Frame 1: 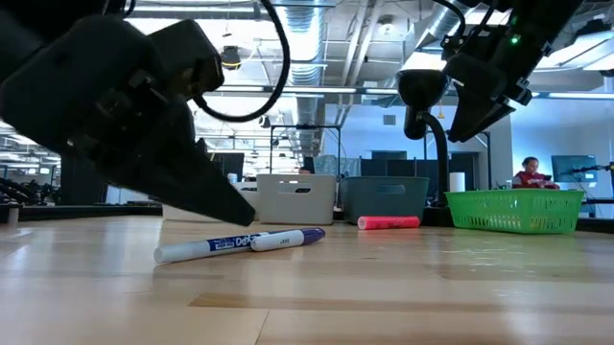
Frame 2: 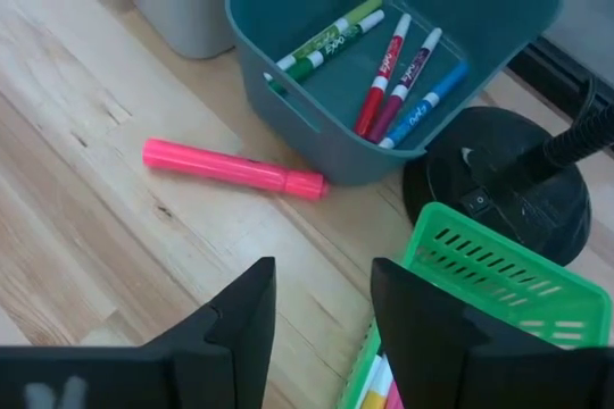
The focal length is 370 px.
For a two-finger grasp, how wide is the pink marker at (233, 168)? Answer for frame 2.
approx. 0.7 in
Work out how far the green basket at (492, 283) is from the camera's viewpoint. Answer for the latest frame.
approx. 9.2 in
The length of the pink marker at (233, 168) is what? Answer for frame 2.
approx. 4.7 in
